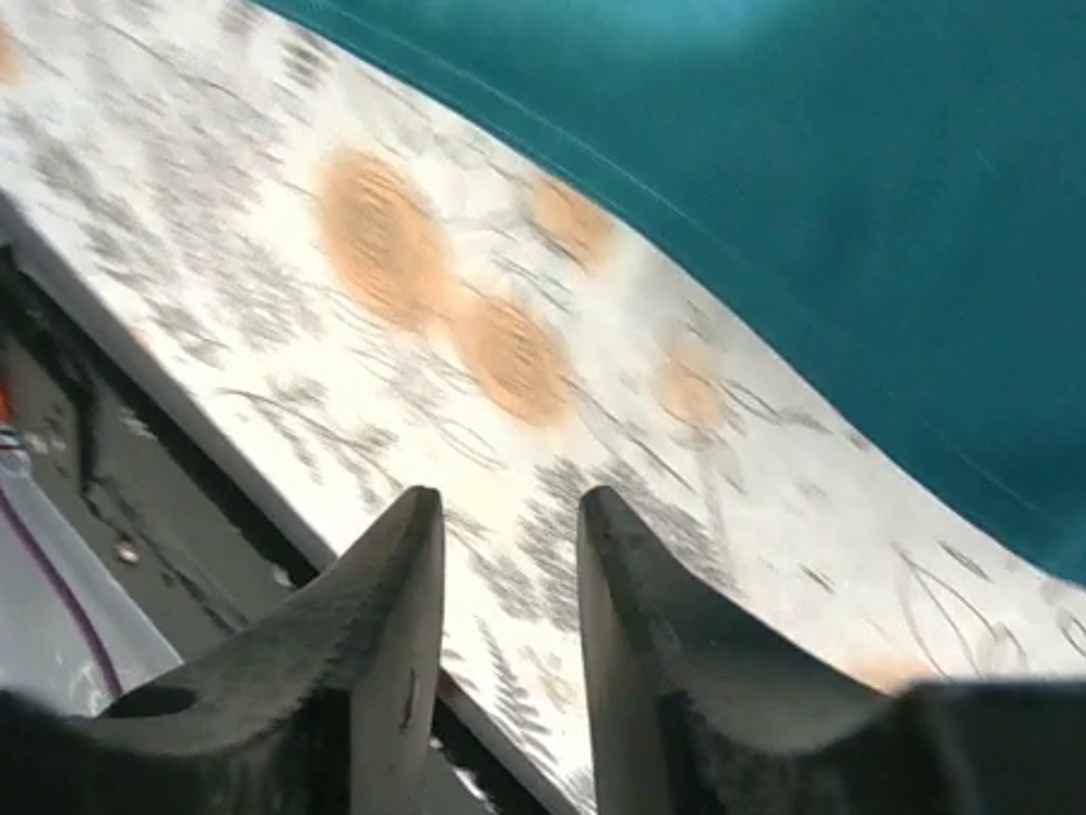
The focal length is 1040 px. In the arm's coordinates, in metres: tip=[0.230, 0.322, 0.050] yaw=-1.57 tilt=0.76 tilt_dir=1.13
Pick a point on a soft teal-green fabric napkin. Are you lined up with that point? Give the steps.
Soft teal-green fabric napkin: pixel (1031, 68)
Spot straight below the gripper: (700, 364)
Error right in the image ≈ 0.042 m
Error up in the image ≈ 0.060 m
Image right, in the arm's axes = (cos(yaw), sin(yaw)) = (cos(-1.57), sin(-1.57)) = (0.001, -1.000)
Image up, in the arm's axes = (-sin(yaw), cos(yaw)) = (1.000, 0.001)
Move = error right * image right + error up * image up = 0.042 * (0.001, -1.000) + 0.060 * (1.000, 0.001) = (0.060, -0.042) m
Goal = tip + move = (0.230, 0.322) + (0.060, -0.042) = (0.290, 0.280) m
Length of the move = sqrt(0.060^2 + (-0.042)^2) = 0.073 m
Lined up (within 0.02 m)? 0.073 >= 0.02, so no
